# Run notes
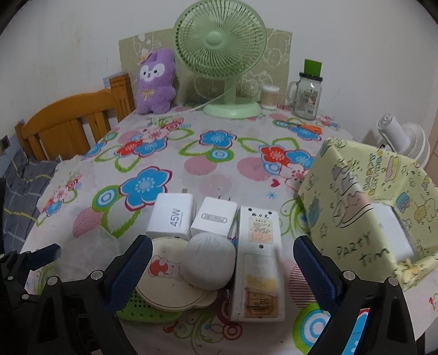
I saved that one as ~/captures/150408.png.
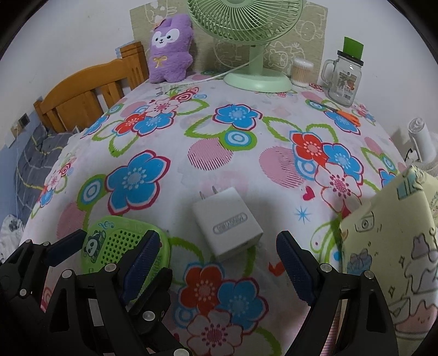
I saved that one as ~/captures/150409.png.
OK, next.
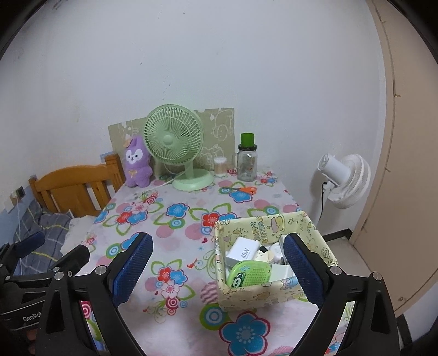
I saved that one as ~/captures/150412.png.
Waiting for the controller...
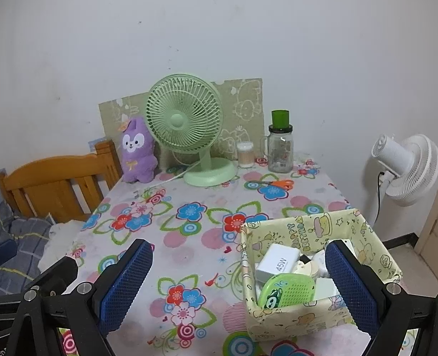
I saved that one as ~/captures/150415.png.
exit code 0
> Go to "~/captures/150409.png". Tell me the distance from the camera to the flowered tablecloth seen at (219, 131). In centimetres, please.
22.4 cm
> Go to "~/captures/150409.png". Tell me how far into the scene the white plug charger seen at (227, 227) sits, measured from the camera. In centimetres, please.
11.7 cm
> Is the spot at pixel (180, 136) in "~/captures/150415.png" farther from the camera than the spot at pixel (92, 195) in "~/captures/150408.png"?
Yes
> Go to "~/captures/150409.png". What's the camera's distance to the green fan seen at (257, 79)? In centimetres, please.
31.3 cm
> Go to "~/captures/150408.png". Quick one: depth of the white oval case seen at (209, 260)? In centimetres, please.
13.6 cm
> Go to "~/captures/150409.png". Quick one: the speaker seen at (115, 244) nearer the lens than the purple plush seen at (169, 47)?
Yes
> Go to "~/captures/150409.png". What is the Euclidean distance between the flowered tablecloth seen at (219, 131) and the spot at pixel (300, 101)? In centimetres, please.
21.4 cm
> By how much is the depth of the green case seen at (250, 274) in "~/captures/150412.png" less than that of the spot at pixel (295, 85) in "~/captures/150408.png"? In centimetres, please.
29.3 cm
